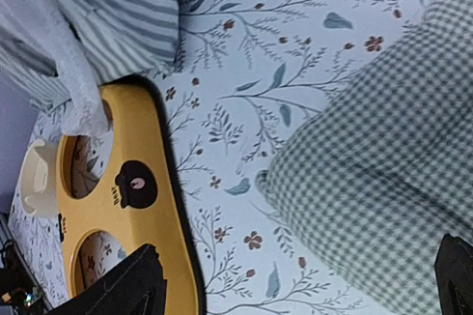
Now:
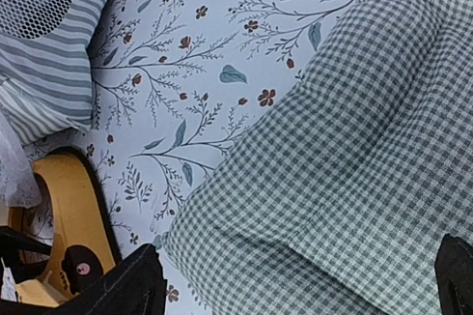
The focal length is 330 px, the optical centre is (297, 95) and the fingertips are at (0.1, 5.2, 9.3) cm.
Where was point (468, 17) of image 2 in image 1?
out of view
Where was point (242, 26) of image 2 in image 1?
out of view
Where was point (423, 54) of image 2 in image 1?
out of view
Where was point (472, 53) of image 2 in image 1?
out of view
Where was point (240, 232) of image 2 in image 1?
[359, 162]
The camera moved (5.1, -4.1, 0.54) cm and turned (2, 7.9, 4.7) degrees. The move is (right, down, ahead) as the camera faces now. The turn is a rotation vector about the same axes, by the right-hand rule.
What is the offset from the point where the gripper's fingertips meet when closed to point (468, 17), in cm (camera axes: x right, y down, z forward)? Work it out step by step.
In image 1: out of view, so can't triangulate
Depth by eye: about 20.4 cm
Right of the camera: about 12.0 cm
Down from the camera: about -5.4 cm
Offset = (right, down, depth) - fingertips = (12.0, -5.4, 20.4) - (0.1, 5.2, 9.3) = (11.9, -10.6, 11.1) cm
Would the fingertips close on that exact spot? no
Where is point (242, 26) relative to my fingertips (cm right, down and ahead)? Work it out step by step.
In image 1: out of view, so can't triangulate
Depth by eye: about 32.4 cm
Right of the camera: about -5.5 cm
Down from the camera: about -7.0 cm
Offset = (right, down, depth) - fingertips = (-5.5, -7.0, 32.4) - (0.1, 5.2, 9.3) = (-5.6, -12.2, 23.1) cm
Would the fingertips close on that exact spot? no
